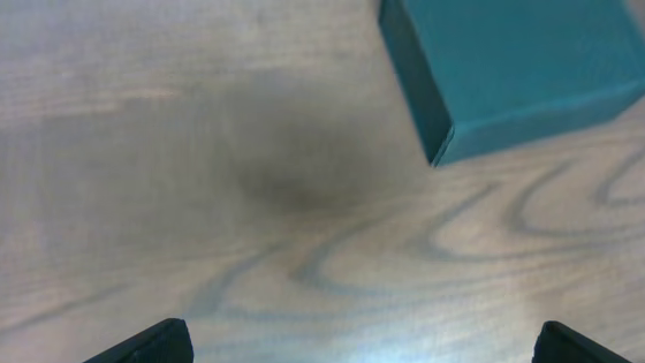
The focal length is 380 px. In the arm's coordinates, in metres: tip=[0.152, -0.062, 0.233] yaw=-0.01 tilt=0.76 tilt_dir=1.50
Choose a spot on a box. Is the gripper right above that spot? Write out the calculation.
Box: pixel (522, 69)
Spot straight below the gripper: (340, 327)
Offset right in the picture ≈ 0.145 m
Offset up in the picture ≈ 0.208 m
Picture right, in the arm's axes = (cos(yaw), sin(yaw)) = (cos(-0.01), sin(-0.01)) = (1.000, -0.010)
Picture up, in the arm's axes = (-sin(yaw), cos(yaw)) = (0.010, 1.000)
Move = offset right × picture right + offset up × picture up = 0.145 × (1.000, -0.010) + 0.208 × (0.010, 1.000) = (0.147, 0.207) m
Goal = tip + move = (0.152, -0.062) + (0.147, 0.207) = (0.299, 0.145) m
Distance to move = √(0.147² + 0.207²) = 0.254 m
Lined up (within 0.02 m)? 0.254 ≥ 0.02, so no
